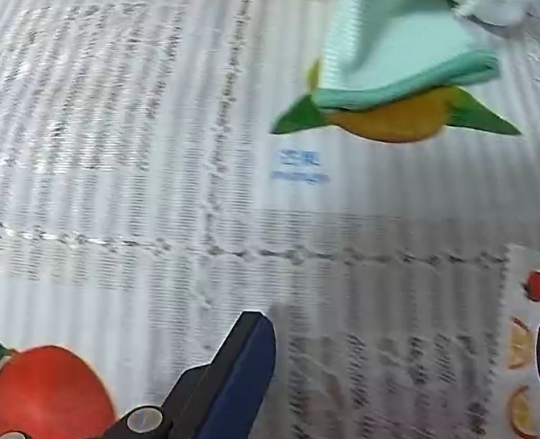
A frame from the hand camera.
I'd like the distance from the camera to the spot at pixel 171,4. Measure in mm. 181
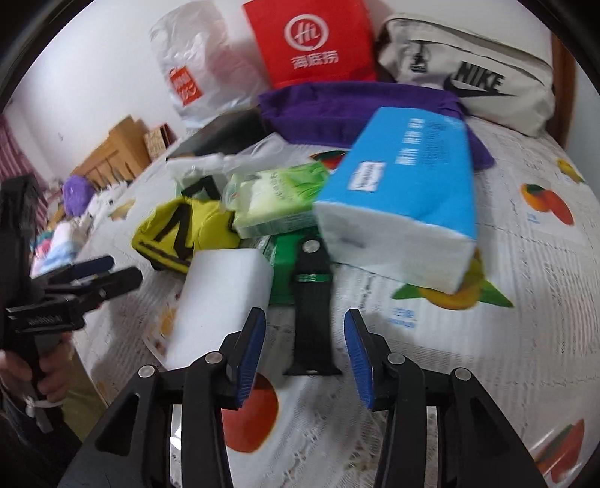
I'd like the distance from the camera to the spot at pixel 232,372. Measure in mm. 70
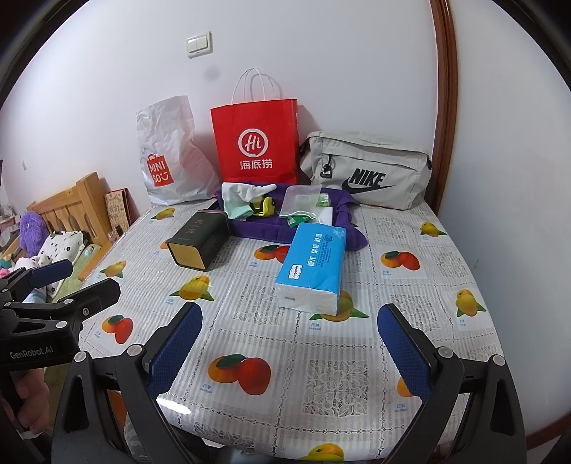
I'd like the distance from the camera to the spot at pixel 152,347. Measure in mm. 67
